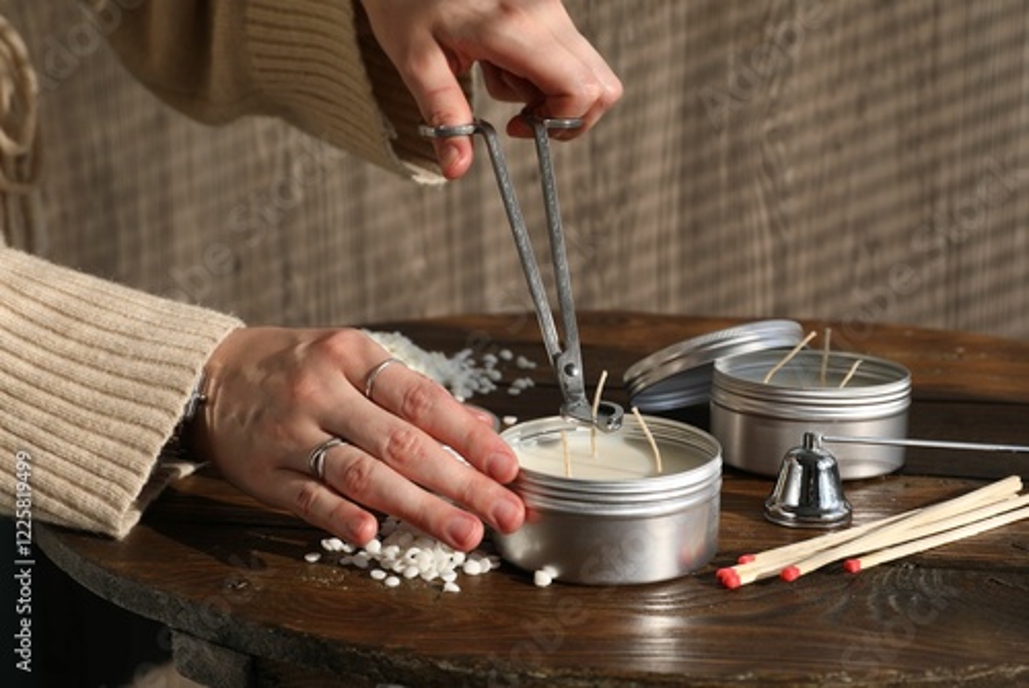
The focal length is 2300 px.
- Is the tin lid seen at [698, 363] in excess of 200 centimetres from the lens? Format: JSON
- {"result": false}
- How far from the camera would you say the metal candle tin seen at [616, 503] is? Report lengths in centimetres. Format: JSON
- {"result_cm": 84.5}
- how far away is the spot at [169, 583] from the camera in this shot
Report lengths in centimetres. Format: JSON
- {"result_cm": 86.5}
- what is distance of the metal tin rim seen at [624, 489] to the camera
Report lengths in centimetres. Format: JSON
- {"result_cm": 84.2}
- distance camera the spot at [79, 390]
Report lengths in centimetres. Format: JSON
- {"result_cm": 95.0}
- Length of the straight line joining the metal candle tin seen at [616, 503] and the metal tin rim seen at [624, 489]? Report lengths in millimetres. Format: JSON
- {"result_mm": 7}
